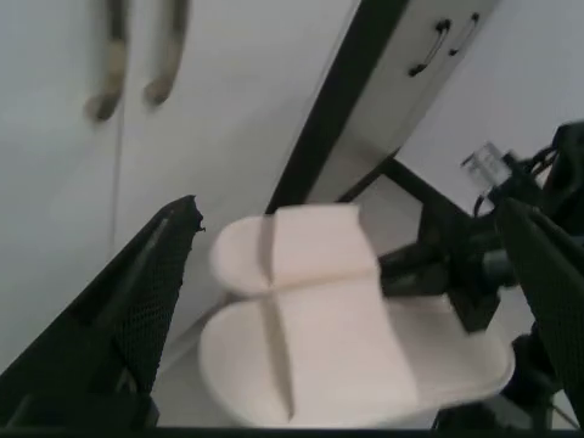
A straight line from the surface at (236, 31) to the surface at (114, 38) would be thirteen centimetres long.
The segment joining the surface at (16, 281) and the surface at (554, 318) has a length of thirty centimetres.
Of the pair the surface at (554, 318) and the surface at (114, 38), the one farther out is the surface at (114, 38).
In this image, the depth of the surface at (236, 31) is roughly thirty-five centimetres.
